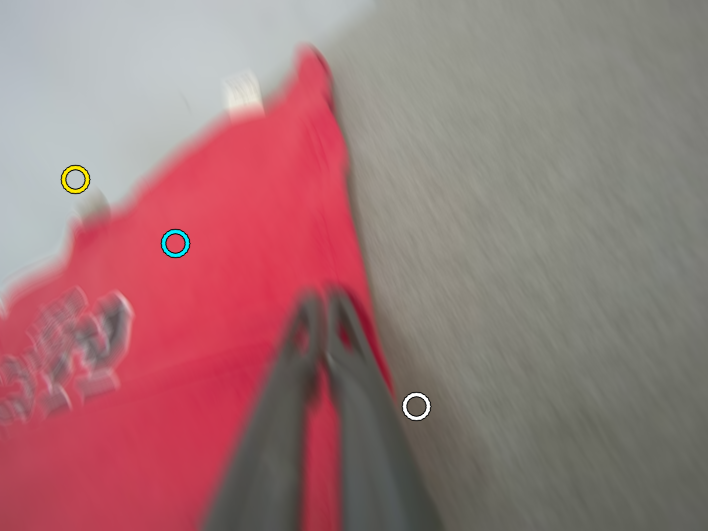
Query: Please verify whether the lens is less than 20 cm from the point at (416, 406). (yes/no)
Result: Yes.
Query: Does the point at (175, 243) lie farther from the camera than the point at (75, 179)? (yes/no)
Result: No.
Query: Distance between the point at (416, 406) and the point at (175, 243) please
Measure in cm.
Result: I get 17.9 cm.
